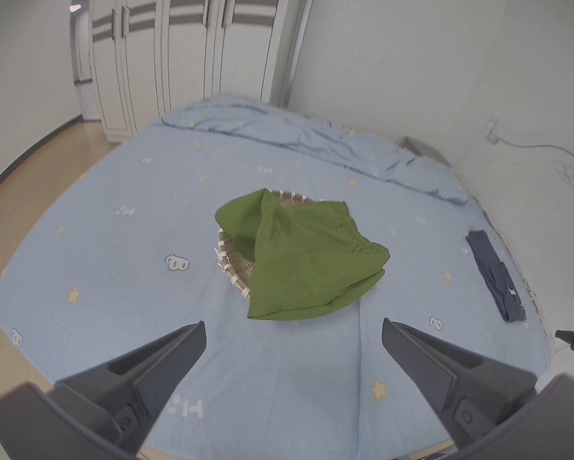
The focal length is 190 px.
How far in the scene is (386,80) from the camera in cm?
123.9

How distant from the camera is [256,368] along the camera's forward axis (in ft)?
0.87

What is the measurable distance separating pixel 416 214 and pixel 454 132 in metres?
1.49

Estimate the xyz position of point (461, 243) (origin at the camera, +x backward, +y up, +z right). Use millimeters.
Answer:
(-610, -55, 705)

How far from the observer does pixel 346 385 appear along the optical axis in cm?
26.4

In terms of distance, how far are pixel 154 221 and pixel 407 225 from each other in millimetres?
747

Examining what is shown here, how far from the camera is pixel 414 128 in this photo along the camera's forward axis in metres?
1.47

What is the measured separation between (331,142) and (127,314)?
34.68 inches

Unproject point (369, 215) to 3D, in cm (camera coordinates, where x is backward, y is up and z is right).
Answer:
(-58.2, 4.7, 25.9)

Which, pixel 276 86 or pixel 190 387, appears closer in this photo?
pixel 190 387

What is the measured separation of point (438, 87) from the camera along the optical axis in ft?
3.76

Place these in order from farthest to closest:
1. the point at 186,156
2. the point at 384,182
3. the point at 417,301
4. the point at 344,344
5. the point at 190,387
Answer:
the point at 384,182 → the point at 186,156 → the point at 417,301 → the point at 344,344 → the point at 190,387

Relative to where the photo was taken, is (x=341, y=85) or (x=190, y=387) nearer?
(x=190, y=387)

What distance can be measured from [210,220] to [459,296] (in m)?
0.73

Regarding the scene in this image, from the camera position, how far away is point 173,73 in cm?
97.2

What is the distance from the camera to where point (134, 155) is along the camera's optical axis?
1.865ft

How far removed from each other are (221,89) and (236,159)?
82.8 centimetres

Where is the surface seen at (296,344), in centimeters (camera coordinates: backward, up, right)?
(-30.3, -19.5, 1.6)

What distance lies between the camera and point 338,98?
144.0 centimetres

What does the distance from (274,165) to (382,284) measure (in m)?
0.50

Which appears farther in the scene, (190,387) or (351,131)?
(351,131)

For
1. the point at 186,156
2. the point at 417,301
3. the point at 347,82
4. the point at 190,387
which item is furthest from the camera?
the point at 347,82

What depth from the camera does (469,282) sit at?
0.48 metres
